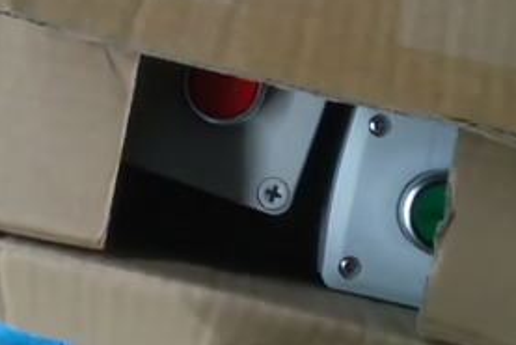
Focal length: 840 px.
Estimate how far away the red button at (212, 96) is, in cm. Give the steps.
Physical size ≈ 2.4 cm
Edge pixels: (187, 91), (256, 106)
Apparent size = √((256 − 187)² + (106 − 91)²) = 71 px
Depth = focal length × physical size / apparent size = 840 × 2.4 / 71 = 28.4 cm
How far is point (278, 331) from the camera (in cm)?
23.7
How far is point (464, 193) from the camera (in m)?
0.241
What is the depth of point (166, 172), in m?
0.294
